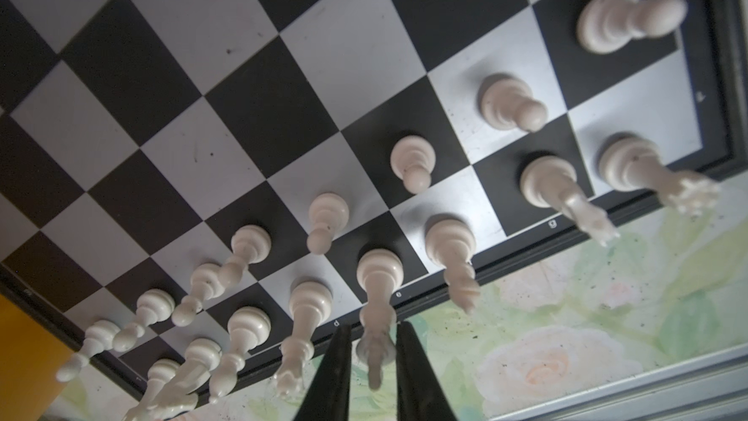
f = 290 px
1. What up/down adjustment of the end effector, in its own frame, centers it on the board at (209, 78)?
Up by 72mm.
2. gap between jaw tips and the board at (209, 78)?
About 102mm.
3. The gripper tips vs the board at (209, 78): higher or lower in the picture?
Lower.
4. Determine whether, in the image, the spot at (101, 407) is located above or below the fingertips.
Below.
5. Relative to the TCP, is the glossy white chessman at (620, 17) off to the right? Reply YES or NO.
YES.
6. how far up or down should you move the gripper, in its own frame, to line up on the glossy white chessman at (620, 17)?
Up by 89mm.
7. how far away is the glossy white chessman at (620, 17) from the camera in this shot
About 78mm.
